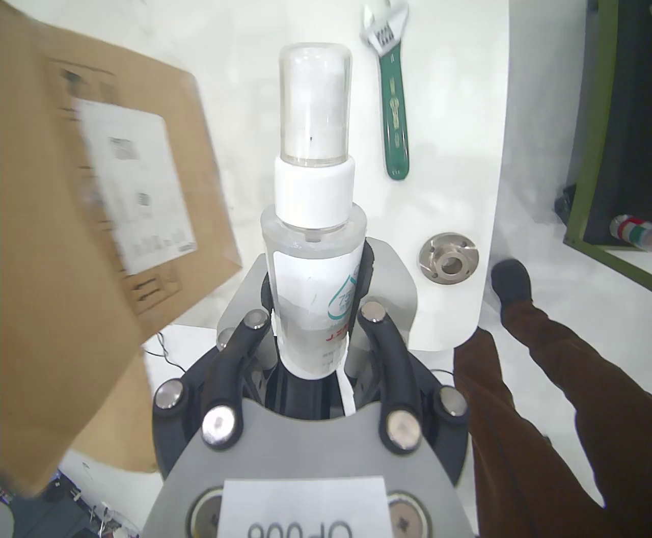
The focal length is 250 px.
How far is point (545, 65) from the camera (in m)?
0.56
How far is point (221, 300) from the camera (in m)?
0.37
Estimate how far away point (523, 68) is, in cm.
58.3
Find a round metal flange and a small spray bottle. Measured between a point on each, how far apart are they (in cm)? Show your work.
Round metal flange: pixel (449, 258), depth ≈ 23.6 cm
Small spray bottle: pixel (313, 226), depth ≈ 8.2 cm
Offset in the image plane ≈ 13.4 cm
Depth offset = 23.6 − 8.2 = 15.4 cm
Distance = √(offset in the image plane² + depth offset²) = √(13.4² + 15.4²) = 20.4 cm
